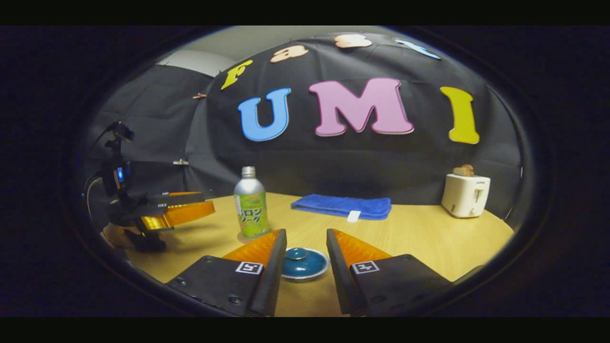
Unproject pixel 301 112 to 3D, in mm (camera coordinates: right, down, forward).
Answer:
(-16, -331, 528)

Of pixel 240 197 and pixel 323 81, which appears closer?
pixel 240 197

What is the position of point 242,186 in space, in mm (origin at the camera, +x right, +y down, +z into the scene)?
(-120, 9, 257)

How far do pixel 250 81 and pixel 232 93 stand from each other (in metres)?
0.169

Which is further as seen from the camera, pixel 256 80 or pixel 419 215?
pixel 256 80

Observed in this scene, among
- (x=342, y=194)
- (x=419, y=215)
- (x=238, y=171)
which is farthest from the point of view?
(x=238, y=171)

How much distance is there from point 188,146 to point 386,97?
3.973 feet

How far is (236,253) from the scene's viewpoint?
87mm

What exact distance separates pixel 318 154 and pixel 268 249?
51.3 cm

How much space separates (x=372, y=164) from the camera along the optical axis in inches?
18.85

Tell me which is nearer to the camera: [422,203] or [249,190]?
[249,190]

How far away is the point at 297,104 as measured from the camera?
0.518 metres

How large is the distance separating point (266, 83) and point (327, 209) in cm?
72.8

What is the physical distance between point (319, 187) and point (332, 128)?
291 mm

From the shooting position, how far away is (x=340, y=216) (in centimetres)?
43.8

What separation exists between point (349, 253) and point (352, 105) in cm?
52.1

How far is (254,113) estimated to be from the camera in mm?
622

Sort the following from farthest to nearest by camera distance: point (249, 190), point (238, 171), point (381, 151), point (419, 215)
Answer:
point (238, 171)
point (381, 151)
point (419, 215)
point (249, 190)

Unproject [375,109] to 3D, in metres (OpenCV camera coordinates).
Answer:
(0.247, -0.291, 0.392)

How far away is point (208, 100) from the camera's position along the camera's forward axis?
744 millimetres

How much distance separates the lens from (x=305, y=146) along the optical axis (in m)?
0.583

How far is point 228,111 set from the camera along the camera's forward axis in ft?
2.276

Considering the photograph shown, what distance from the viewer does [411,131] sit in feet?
1.161
